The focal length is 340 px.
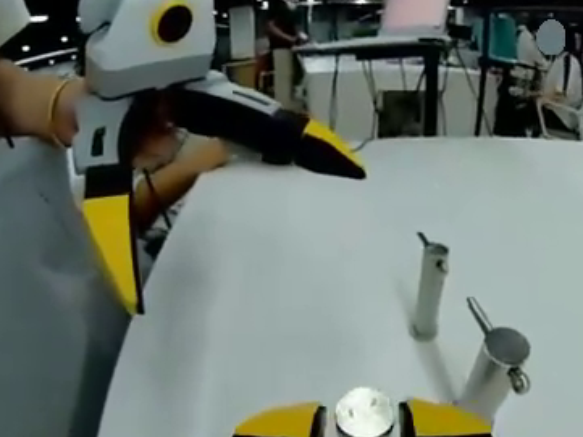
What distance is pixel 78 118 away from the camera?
0.546 ft

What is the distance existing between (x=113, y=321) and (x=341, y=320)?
0.590 feet

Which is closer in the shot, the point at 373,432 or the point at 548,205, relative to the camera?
the point at 373,432

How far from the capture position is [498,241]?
10.28 inches

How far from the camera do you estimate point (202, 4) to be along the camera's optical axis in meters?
0.17

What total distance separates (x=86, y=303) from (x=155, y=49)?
0.605ft

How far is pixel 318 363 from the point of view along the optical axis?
0.18m

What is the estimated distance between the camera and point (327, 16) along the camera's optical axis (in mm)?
4697

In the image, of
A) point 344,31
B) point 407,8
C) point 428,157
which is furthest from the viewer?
point 344,31

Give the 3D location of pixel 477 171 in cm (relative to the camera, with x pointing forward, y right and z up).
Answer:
(40.2, 24.2, 6.7)

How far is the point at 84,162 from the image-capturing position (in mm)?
159

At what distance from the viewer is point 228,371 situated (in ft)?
0.61

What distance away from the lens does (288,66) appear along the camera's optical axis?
11.206 ft

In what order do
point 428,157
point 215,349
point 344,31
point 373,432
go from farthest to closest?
point 344,31
point 428,157
point 215,349
point 373,432

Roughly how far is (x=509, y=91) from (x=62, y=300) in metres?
2.38

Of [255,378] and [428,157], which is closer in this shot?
[255,378]

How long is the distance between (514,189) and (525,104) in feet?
6.50

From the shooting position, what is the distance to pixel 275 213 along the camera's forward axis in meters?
0.35

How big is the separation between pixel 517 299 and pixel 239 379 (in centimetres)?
19.5

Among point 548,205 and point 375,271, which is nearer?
point 375,271

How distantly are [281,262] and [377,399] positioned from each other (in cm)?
18.2

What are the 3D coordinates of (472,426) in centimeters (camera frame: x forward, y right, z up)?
(7.3, 4.9, -5.8)

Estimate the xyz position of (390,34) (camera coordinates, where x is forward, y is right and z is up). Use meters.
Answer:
(0.742, 0.223, 0.467)
